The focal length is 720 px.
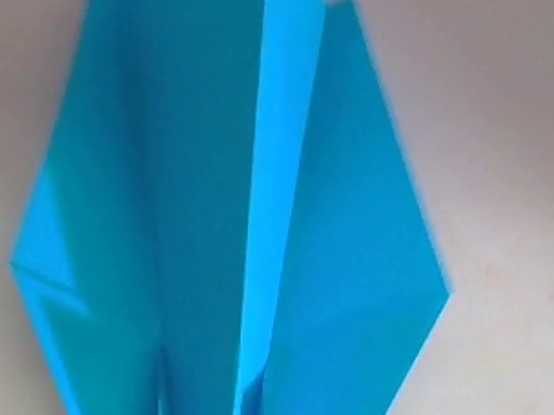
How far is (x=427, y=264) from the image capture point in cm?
21.1

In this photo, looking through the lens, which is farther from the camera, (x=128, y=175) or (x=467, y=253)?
(x=467, y=253)

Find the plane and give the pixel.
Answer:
(232,295)

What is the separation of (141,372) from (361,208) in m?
0.079

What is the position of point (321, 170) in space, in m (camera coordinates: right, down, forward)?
(0.013, -0.011, 0.212)

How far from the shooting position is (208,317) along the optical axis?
18.0 centimetres

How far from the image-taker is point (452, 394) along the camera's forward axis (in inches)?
8.77

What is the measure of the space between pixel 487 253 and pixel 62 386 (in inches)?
5.37

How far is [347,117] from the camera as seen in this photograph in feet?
0.716

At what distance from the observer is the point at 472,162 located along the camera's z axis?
23.6cm

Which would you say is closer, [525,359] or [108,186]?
[108,186]

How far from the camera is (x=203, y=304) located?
181mm

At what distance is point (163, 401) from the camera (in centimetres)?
18.5

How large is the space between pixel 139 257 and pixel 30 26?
0.263ft

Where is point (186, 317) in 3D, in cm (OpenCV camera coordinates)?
(-2.3, 2.8, 18.4)

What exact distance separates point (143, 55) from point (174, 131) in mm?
25

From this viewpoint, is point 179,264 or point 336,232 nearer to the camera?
point 179,264

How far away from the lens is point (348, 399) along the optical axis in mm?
198
